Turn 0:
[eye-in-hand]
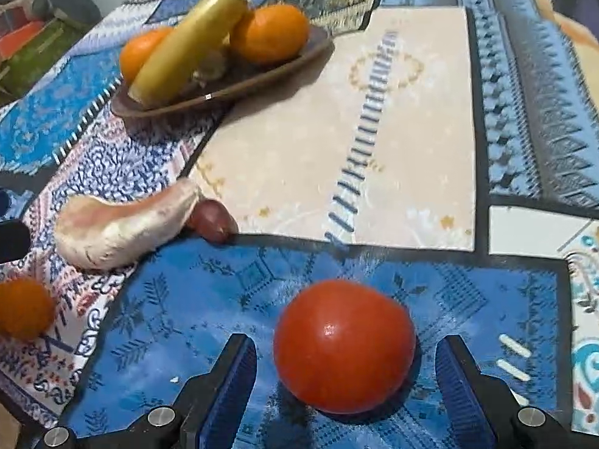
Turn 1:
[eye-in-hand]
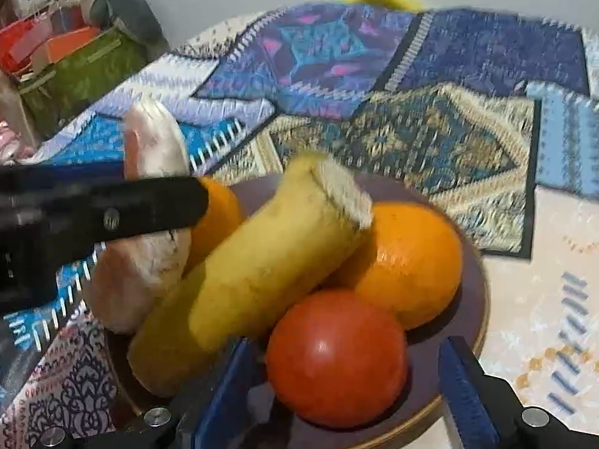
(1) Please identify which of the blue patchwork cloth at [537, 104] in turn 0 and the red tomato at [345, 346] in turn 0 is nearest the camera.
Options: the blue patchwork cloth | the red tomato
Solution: the red tomato
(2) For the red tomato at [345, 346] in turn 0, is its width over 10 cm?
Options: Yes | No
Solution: No
